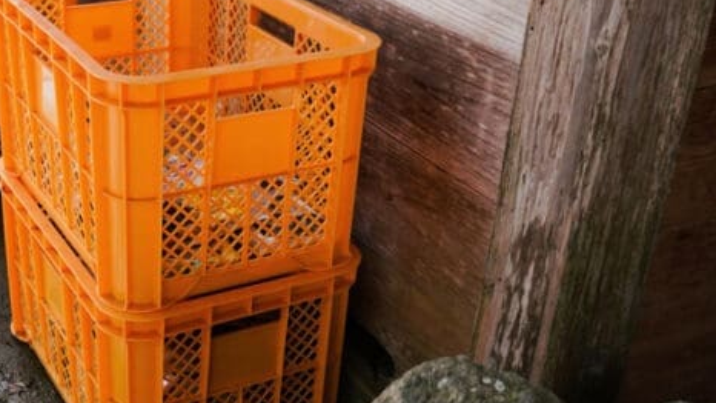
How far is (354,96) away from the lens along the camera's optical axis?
2198 millimetres

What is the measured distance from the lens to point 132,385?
2.23 m

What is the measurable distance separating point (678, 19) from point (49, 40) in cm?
128

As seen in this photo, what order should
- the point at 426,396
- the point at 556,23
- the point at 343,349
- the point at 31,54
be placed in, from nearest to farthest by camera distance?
the point at 426,396
the point at 556,23
the point at 31,54
the point at 343,349

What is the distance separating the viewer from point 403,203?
256 centimetres

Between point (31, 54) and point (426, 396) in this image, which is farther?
point (31, 54)

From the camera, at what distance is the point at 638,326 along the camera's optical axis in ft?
8.02

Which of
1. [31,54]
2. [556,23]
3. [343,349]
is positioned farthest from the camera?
[343,349]

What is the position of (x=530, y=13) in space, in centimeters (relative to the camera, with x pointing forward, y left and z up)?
(203, -33, 37)

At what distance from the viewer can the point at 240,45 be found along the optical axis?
282 cm

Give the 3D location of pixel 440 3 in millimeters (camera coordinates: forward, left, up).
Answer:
(2313, -183, 453)

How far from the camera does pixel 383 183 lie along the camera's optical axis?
8.58 feet

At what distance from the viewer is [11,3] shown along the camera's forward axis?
232 cm

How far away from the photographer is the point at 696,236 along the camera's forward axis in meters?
2.42

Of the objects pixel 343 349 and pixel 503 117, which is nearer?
pixel 503 117

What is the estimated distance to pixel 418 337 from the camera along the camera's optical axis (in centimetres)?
259

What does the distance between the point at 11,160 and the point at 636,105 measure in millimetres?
1660

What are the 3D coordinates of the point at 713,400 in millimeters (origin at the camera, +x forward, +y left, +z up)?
(2772, -904, -514)

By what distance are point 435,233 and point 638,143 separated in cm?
56

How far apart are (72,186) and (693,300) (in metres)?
1.50

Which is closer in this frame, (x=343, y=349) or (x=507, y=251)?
(x=507, y=251)

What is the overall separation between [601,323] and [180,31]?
149 cm

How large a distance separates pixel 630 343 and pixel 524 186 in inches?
21.1
